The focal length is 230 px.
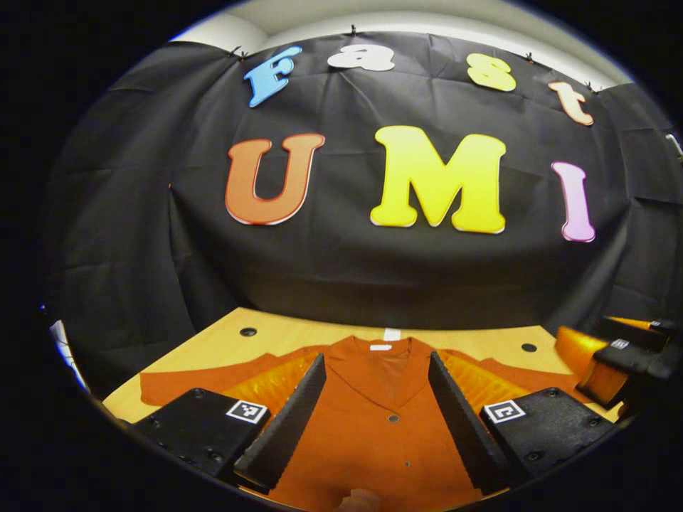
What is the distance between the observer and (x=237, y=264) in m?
0.664

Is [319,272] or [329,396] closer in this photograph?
[329,396]

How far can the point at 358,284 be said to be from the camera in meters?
0.574

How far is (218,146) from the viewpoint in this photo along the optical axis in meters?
0.643

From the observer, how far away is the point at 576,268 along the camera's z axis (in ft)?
1.326

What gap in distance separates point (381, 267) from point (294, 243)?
0.783 feet

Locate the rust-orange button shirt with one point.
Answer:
(384,427)

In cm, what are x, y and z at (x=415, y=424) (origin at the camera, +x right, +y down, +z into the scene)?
(10.7, 32.6, 26.8)

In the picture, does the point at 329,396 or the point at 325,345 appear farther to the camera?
the point at 325,345

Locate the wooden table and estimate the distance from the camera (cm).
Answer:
[270,334], 59.0 cm

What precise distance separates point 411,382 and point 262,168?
2.417ft

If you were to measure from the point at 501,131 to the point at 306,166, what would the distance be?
60.0 centimetres

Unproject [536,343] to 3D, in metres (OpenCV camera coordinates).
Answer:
(0.542, 0.291, 0.427)

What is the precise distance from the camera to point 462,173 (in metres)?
0.490

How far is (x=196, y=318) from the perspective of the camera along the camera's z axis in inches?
28.01

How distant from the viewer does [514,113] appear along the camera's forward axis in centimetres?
44.5

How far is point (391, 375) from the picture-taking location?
409 millimetres

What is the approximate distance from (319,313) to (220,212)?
0.469 metres
